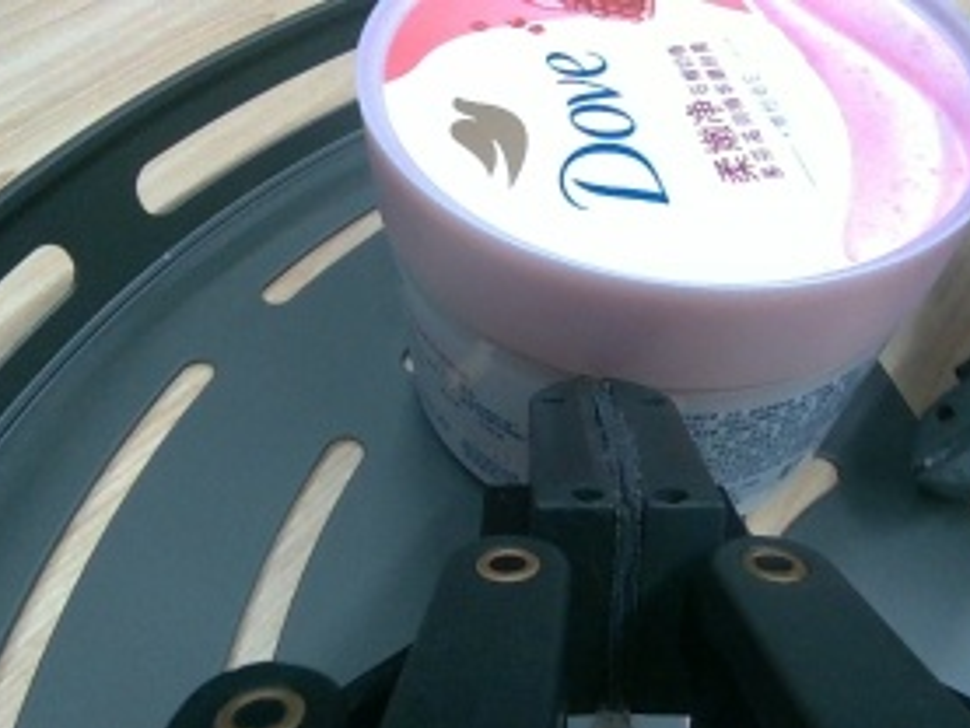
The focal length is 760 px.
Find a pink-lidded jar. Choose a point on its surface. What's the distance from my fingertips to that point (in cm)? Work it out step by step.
Where the fingertips would meet: at (590, 471), depth ~ 11.4 cm
Pink-lidded jar: at (688, 176), depth ~ 9.1 cm
Forward = object depth - fingertip depth = 9.1 - 11.4 = -2.3 cm
Right of the fingertips ~ 1.0 cm
Down from the fingertips ~ -3.7 cm
Distance = sqrt(forward**2 + right**2 + down**2) = sqrt((-2.3)**2 + 1.0**2 + (-3.7)**2) = 4.5 cm
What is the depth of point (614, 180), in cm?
9.0
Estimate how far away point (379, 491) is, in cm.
15.2
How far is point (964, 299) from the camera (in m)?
0.186
